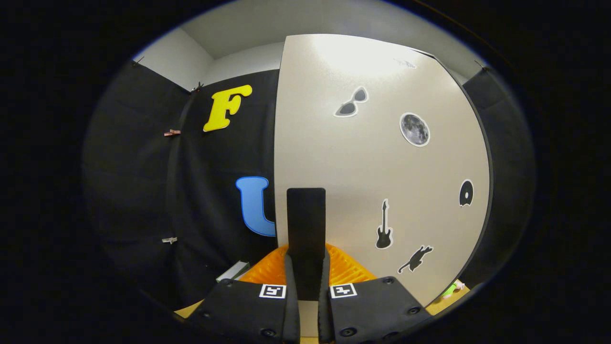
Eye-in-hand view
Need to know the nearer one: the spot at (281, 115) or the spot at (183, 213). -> The spot at (281, 115)
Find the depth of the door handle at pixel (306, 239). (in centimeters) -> 12.4 cm
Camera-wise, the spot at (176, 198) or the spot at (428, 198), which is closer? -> The spot at (428, 198)
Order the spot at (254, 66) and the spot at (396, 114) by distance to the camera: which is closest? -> The spot at (396, 114)
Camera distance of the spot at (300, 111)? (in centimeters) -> 16.7 cm
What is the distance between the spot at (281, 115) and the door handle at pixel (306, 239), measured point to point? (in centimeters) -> 15.4 cm
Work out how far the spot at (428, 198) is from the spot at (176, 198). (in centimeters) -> 106.3 cm
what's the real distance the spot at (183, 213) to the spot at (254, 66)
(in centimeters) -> 126.0 cm
